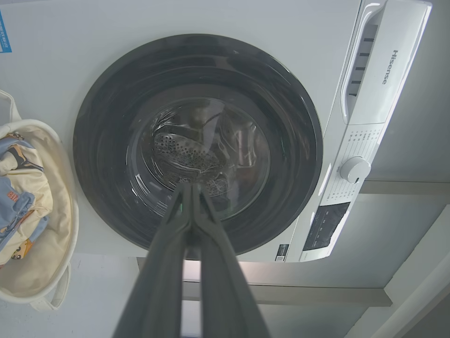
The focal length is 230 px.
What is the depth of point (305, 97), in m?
0.374
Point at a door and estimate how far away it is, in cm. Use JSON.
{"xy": [108, 188], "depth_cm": 49.3}
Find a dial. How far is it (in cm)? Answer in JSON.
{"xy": [354, 169], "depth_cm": 48.6}
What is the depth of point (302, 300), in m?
2.394
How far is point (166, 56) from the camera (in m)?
0.366
